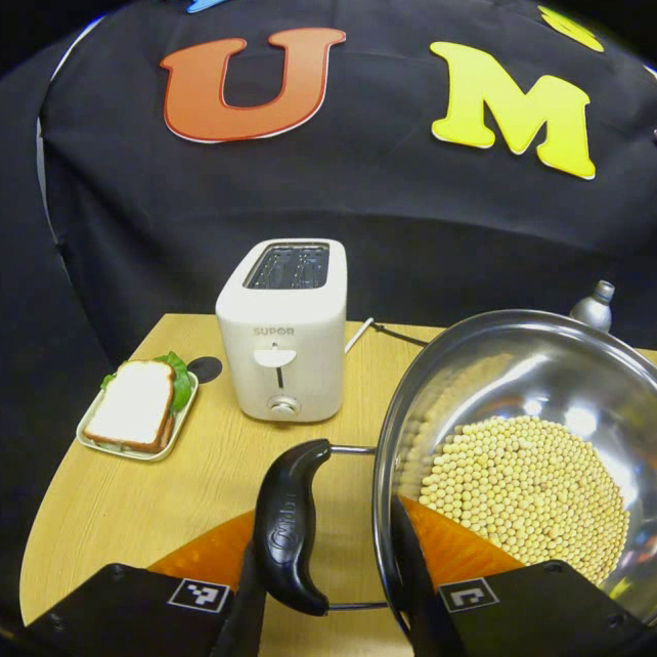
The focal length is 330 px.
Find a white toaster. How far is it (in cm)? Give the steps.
Position in the image: (279, 309)
Opposite edges: (220, 330), (344, 330)
Apparent size = 344 - 220 = 124 px
True size ≈ 10.9 cm
Distance = focal length * true size / apparent size = 330 * 10.9 / 124 = 29.0 cm
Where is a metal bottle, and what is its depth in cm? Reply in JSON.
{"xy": [588, 312], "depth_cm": 33.6}
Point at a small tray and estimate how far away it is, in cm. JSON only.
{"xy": [179, 417], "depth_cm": 34.0}
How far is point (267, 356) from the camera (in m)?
0.276
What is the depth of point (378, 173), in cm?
43.4
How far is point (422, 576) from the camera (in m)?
0.079
